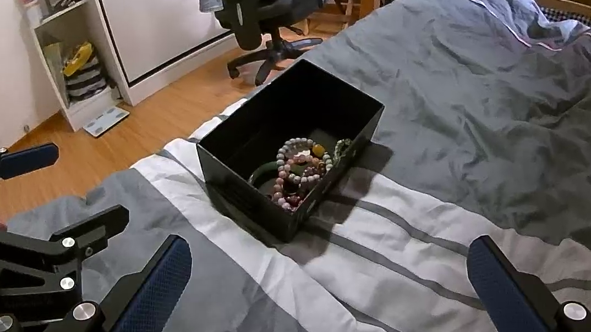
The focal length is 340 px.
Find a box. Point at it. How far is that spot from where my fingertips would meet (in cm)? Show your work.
Where the fingertips would meet: pixel (334, 241), depth ≈ 12.9 cm
Box: pixel (304, 103), depth ≈ 42.6 cm
Forward = object depth − fingertip depth = 42.6 − 12.9 = 29.7 cm
Right of the fingertips ≈ -3.5 cm
Down from the fingertips ≈ -9.3 cm
Straight-line distance = √(forward² + right² + down²) = √(29.7² + (-3.5)² + (-9.3)²) = 31.3 cm
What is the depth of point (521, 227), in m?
0.29
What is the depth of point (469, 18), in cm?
59.4
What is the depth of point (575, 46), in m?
0.48
